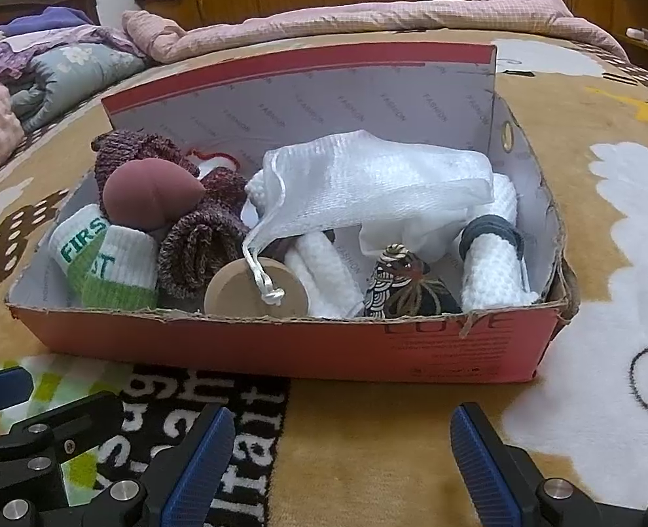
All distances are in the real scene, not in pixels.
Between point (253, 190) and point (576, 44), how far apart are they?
1.00 m

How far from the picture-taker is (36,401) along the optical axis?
17.8cm

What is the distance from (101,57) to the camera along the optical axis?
0.99m

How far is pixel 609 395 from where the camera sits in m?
0.13

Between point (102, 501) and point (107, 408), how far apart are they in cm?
8.0

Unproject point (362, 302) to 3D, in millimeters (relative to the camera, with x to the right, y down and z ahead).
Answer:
(17, 17, 173)

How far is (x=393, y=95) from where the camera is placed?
23.3 centimetres

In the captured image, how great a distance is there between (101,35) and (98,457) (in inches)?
53.87

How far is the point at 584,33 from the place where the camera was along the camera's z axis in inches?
30.54

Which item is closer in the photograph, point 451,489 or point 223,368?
point 451,489

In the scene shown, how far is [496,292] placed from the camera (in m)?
0.14

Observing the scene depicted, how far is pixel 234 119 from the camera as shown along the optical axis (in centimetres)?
26.4

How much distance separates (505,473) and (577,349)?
10.7cm

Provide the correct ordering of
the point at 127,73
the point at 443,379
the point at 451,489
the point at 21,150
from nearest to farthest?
1. the point at 451,489
2. the point at 443,379
3. the point at 21,150
4. the point at 127,73

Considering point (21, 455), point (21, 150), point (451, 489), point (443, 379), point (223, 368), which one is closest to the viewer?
point (21, 455)

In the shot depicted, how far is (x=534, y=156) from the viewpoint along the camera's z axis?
173 mm

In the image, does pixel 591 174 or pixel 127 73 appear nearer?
pixel 591 174

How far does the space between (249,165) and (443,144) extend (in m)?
0.14

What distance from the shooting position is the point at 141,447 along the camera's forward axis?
0.15m

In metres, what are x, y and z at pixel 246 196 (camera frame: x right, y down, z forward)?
(-0.044, -0.038, 0.223)

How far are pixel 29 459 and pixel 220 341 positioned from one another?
0.09 metres

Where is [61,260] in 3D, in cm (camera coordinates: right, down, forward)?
(-15.9, -0.6, 20.7)

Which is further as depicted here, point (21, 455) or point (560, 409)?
point (560, 409)
